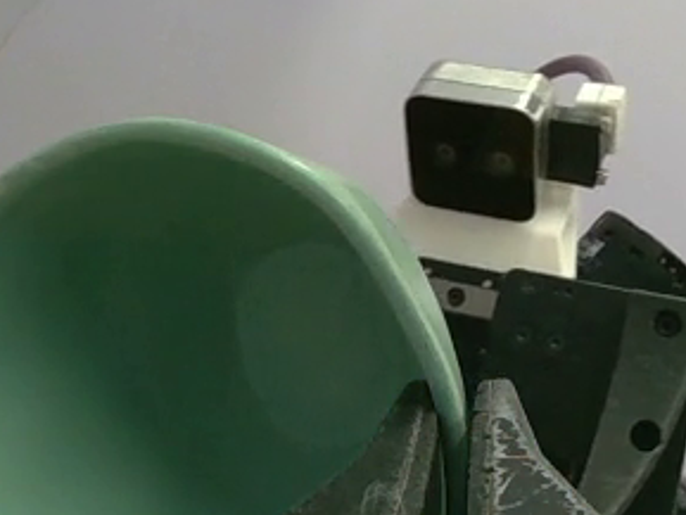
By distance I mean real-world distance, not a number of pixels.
Question: I'd like to know the distance between point x=435, y=67 and point x=15, y=62. Reply in plain English.
Answer: They're about 65.6 cm apart.

Question: I'd like to know the distance between point x=414, y=494 and point x=122, y=369. Reply in plain English.
Answer: They're about 9.4 cm apart.

Question: I'd like to know the distance between point x=530, y=399 and point x=454, y=392. Reply in plain English.
Answer: They're about 13.0 cm apart.

Question: Please tell me the depth of point x=435, y=67 as seen from the camera. Reply in plain English.
Answer: I'd estimate 28.8 cm.

Question: depth of point x=454, y=392
Reply in plain English.
Answer: It's about 12.9 cm away.

Question: Camera distance of point x=122, y=369? Reply in plain English.
Answer: About 17.9 cm from the camera.

Question: Point x=414, y=494 is how far from the camera? Reply in plain English.
Answer: Maybe 9.7 cm.

